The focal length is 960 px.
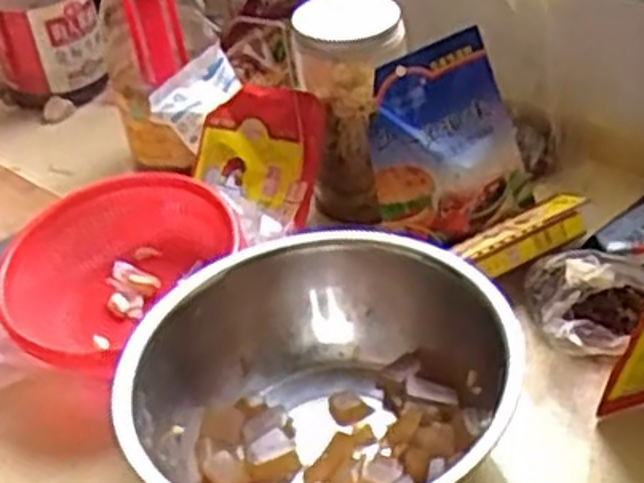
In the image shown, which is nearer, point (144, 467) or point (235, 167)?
point (144, 467)

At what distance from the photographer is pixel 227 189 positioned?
80.5 centimetres

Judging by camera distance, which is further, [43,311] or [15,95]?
[15,95]

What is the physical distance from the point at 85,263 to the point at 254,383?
19.0 cm

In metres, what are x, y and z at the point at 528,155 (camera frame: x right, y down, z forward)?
(0.182, -0.075, 0.832)

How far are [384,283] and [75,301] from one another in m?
0.235

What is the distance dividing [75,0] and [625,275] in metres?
0.609

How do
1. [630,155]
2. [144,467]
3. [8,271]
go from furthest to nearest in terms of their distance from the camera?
[630,155] > [8,271] > [144,467]

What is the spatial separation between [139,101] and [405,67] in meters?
0.248

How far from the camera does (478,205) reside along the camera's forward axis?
77.2 cm

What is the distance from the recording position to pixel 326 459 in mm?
646

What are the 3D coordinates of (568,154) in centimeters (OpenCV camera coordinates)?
(22.0, -7.8, 84.0)

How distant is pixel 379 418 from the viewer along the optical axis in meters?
0.682

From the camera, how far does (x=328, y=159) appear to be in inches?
32.16

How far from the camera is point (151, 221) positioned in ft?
2.576

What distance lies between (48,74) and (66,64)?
2.0 cm

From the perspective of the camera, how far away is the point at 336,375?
0.700 metres

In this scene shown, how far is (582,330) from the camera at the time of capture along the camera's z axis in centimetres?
65.4

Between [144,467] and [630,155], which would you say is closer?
[144,467]

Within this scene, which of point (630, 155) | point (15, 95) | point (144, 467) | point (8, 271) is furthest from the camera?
point (15, 95)

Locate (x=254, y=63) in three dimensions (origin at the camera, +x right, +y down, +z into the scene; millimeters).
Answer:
(-67, -182, 996)

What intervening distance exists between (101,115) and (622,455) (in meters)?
0.635

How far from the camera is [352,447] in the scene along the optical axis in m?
0.654
